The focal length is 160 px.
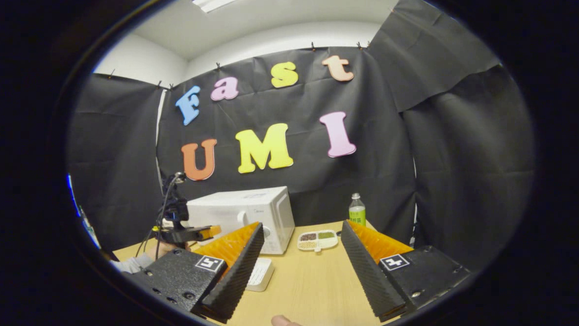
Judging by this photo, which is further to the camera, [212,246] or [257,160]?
[257,160]

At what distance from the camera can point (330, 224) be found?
73.8 cm

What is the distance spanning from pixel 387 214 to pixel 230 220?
2.736 ft

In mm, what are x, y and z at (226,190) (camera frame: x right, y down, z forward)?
(-406, 197, 936)

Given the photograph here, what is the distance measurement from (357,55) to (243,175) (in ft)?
4.260

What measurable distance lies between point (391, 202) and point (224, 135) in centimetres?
115.4

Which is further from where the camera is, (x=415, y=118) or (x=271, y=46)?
(x=271, y=46)

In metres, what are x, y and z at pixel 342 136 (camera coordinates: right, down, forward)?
(0.301, -0.173, 0.848)

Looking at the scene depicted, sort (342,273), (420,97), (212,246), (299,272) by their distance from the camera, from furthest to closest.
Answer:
(420,97) > (299,272) > (342,273) > (212,246)

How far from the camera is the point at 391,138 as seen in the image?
0.767 meters

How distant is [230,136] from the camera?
0.970m

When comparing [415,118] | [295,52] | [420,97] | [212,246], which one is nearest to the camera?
[212,246]

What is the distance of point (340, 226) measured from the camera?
0.679m

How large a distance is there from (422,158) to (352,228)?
2.679ft

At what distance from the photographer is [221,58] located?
55.10 inches

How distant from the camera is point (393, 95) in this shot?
749 millimetres

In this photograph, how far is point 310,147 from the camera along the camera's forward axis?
34.80 inches

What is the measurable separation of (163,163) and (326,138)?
50.15 inches

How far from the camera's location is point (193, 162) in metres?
0.973

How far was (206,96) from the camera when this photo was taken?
1004 mm

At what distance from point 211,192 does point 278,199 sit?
0.607 m

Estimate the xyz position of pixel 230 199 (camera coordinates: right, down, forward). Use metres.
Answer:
(-0.242, 0.166, 0.592)

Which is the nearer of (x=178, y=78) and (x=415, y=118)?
(x=415, y=118)
